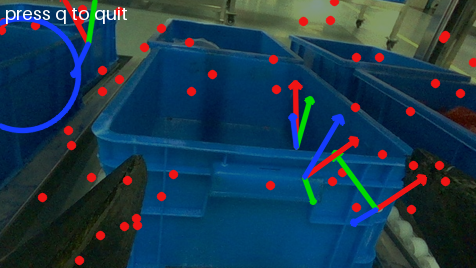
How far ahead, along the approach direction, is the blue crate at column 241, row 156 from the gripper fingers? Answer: About 141 mm.
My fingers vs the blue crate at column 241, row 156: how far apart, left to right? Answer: Left 2 mm.
